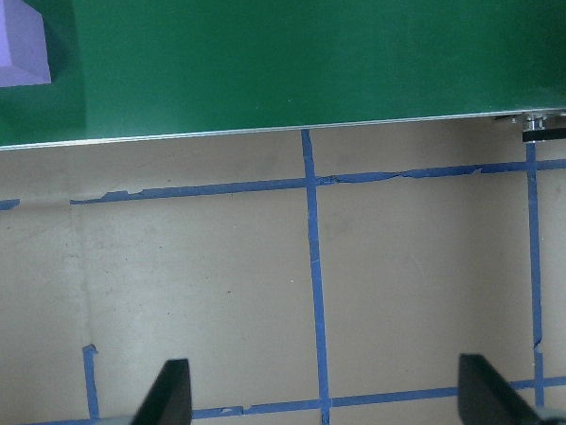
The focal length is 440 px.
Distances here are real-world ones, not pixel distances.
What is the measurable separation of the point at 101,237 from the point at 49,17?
0.212 meters

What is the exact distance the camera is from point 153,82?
1.248ft

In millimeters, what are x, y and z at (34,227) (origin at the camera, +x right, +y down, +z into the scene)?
(-258, 16, 459)

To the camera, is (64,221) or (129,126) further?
(64,221)

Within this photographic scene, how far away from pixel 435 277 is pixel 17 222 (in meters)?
0.445

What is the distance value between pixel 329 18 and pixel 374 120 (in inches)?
3.84

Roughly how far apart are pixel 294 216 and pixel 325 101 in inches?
5.18

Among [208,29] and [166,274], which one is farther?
[166,274]

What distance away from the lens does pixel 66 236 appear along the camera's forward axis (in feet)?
1.511

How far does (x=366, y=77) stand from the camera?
0.385m

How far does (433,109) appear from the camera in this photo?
0.388 metres

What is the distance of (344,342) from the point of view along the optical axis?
47.5 centimetres

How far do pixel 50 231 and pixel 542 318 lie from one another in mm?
538

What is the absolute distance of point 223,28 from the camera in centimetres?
37.9

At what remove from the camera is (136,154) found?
45.6cm

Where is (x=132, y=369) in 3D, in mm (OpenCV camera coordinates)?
(-161, 168, 472)

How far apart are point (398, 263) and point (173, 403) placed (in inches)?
14.89

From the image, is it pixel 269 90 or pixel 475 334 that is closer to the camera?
pixel 269 90

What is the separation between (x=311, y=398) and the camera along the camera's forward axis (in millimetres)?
479

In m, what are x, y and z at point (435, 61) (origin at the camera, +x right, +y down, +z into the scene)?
(0.136, -0.135, 0.387)

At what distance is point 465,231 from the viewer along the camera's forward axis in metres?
0.470
